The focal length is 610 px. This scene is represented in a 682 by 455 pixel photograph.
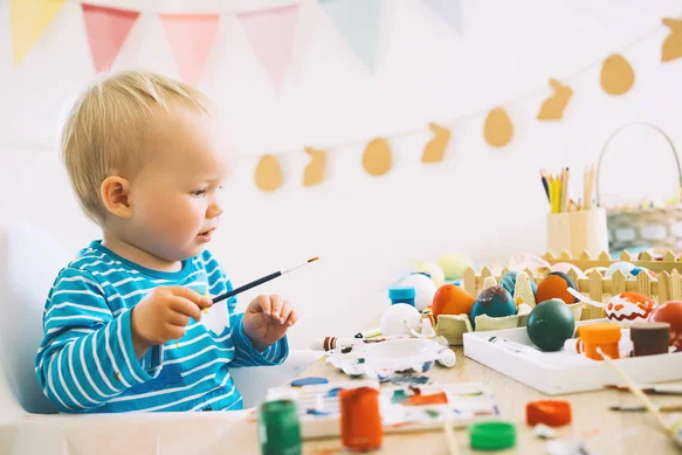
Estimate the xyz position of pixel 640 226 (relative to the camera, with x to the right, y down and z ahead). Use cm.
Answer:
(73, 0, 149)

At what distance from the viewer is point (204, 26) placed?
6.88 feet

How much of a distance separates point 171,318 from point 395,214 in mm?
1370

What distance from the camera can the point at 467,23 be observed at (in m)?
1.85

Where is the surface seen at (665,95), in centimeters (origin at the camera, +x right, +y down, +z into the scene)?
(84, -34, 158)

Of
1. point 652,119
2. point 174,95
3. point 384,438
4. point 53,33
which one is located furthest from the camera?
point 53,33

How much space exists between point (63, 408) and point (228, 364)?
0.95ft

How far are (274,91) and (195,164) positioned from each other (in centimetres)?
126

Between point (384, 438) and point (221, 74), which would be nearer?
point (384, 438)

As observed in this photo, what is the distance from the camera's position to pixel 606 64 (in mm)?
1640

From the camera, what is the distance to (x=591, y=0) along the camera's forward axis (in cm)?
166

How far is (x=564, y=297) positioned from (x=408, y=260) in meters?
1.15

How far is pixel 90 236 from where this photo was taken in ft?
6.55

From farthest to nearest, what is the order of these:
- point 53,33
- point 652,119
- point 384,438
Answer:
point 53,33, point 652,119, point 384,438

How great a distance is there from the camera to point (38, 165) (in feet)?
6.07

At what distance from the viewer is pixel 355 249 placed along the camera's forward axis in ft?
6.81

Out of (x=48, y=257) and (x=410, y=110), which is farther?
(x=410, y=110)

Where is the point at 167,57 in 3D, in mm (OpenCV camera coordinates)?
(-590, -578, 2085)

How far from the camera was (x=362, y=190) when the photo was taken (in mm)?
2059

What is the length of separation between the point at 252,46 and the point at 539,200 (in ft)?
3.57

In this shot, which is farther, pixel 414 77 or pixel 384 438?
pixel 414 77

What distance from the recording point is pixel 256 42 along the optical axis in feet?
6.87

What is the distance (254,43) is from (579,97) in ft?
3.52
